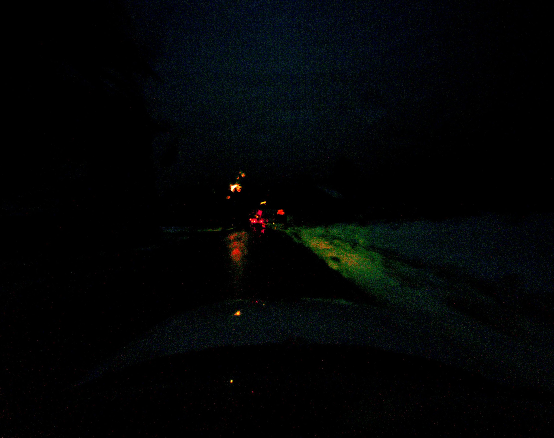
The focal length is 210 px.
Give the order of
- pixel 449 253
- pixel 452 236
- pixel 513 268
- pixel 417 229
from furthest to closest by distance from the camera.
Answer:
pixel 417 229
pixel 452 236
pixel 449 253
pixel 513 268

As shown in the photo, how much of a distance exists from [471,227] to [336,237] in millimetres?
8859

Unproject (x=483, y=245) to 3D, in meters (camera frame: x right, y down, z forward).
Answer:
(7.23, 0.96, 7.40)

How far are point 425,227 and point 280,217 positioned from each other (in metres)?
19.3

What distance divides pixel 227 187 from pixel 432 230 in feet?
144

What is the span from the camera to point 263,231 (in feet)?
76.2

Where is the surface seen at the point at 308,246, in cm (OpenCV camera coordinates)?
(144, 147, 1084)

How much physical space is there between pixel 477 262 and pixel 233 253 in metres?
8.05

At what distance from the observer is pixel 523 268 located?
4.58 m

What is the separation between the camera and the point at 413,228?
50.1 ft

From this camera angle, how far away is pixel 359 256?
279 inches

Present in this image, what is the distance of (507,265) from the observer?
488cm

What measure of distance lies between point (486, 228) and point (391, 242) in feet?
26.3

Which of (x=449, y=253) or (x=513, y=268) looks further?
(x=449, y=253)

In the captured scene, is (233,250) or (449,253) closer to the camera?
(449,253)

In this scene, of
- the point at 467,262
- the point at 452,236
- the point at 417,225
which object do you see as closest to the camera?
the point at 467,262

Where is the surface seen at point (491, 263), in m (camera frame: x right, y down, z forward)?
(5.26, 1.12, 5.18)

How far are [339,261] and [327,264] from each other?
41 cm

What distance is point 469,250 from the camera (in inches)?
264

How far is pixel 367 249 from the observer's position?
787cm

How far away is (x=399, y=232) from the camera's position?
555 inches

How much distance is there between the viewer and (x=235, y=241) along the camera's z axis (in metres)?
13.7

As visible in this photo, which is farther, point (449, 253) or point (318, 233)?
point (318, 233)
